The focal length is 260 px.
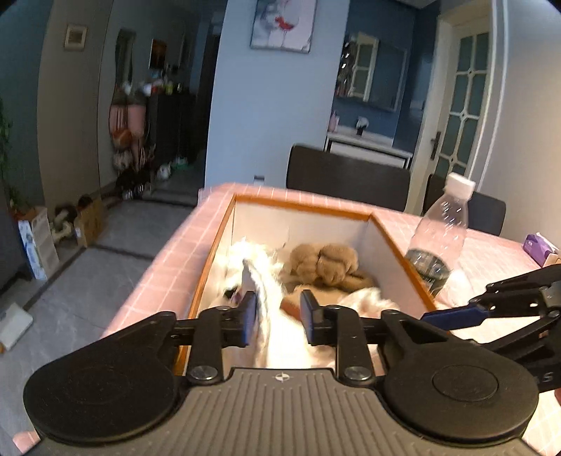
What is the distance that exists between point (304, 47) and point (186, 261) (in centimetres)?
194.6

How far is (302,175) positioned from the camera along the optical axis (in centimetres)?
81.2

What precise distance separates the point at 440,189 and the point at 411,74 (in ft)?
6.687

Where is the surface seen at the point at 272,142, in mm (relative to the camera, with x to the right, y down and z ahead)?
(-93, -752, 2033)

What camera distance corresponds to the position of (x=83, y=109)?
168.8 cm

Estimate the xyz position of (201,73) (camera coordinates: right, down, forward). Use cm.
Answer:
(-129.1, -253.7, 340.5)

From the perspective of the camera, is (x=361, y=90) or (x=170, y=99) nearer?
(x=361, y=90)

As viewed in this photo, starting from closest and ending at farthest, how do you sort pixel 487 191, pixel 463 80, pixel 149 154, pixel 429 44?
pixel 487 191 < pixel 463 80 < pixel 429 44 < pixel 149 154

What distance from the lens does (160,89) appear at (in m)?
2.593

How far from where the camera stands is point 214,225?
536 millimetres

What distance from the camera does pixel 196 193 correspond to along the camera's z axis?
2635mm

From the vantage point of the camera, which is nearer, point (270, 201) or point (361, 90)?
point (270, 201)

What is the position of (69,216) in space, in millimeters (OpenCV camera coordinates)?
(-1619, -143, 1485)

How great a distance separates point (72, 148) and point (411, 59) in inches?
135.39

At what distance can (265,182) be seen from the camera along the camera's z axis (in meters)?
2.205

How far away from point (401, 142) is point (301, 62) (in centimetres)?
129.8

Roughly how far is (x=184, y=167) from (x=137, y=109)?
1134mm

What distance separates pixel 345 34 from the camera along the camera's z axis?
2.031 metres

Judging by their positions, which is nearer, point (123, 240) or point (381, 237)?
point (381, 237)

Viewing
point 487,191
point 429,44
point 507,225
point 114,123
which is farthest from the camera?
point 114,123

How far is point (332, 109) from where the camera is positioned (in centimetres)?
241.4

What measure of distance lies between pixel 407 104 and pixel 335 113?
2.551 ft

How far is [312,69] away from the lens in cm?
173.0
